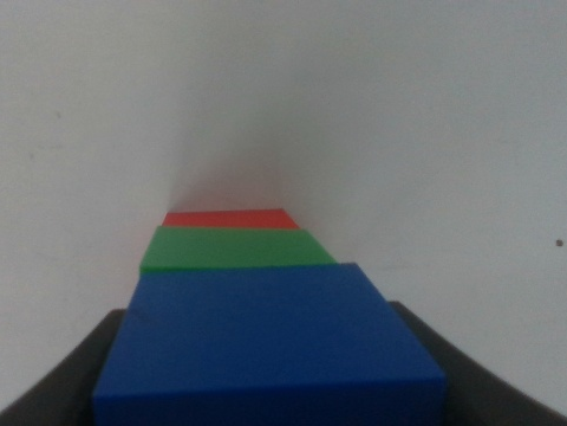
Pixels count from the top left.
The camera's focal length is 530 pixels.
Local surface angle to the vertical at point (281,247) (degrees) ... 15 degrees
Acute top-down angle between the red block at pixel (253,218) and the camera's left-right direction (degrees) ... 0 degrees
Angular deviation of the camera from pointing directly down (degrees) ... 13 degrees
